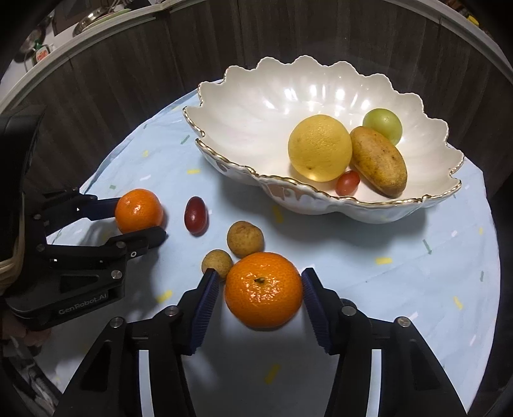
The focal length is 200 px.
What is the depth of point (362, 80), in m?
0.208
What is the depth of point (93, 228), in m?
0.165
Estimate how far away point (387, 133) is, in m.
0.156
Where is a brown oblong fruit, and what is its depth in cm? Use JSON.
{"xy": [378, 160], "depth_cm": 14.1}
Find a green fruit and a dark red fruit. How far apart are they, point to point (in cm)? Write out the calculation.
Green fruit: at (382, 125), depth ≈ 15.8 cm
Dark red fruit: at (196, 216), depth ≈ 15.1 cm
Gap across the image ≈ 20.1 cm
Depth gap = 15.8 - 15.1 = 0.7 cm
Straight-line distance = √(gap across the image² + depth gap²) = √(20.1² + 0.7²) = 20.1 cm
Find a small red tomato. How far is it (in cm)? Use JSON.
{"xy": [348, 182], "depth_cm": 15.0}
